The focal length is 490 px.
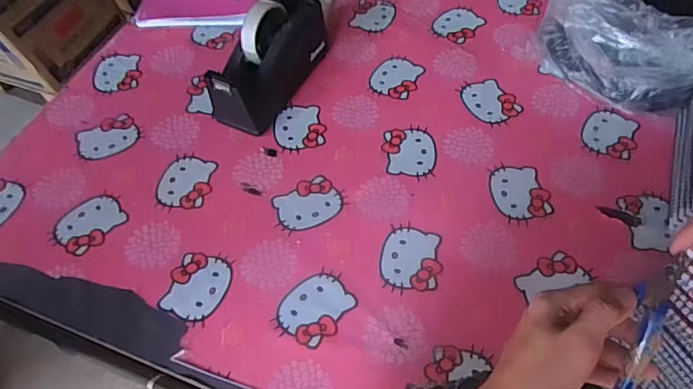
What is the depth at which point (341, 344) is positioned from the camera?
539 millimetres

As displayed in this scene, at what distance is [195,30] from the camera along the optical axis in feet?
2.86

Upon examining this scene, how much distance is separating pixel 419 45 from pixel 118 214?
1.656 feet

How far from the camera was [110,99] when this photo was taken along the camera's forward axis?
0.81m

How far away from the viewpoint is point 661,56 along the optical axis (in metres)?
0.58

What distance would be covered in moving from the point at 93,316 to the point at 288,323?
0.23 metres

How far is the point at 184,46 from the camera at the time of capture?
0.85 meters

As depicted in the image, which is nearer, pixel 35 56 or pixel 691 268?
pixel 691 268

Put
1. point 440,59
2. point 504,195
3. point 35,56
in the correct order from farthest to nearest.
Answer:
point 35,56
point 440,59
point 504,195

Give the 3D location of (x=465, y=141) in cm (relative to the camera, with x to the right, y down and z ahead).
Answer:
(16.9, -7.4, 66.6)

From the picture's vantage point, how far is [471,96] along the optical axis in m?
0.71

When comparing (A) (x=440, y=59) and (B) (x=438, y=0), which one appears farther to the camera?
(B) (x=438, y=0)

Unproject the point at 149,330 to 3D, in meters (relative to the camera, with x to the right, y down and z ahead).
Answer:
(-0.218, 0.154, 0.577)

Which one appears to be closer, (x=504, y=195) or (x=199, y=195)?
(x=504, y=195)

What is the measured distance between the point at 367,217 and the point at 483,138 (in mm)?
200

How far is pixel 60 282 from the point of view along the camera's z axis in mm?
627

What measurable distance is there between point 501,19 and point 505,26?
2.0 cm

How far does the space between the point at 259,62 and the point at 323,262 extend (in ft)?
0.98

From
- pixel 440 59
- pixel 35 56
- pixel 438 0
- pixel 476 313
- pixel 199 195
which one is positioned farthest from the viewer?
pixel 35 56

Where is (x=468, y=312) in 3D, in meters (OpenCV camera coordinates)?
(0.141, 0.135, 0.538)

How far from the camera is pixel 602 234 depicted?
0.57 m

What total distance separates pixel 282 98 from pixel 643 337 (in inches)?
22.18

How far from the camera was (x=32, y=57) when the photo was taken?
203.2cm
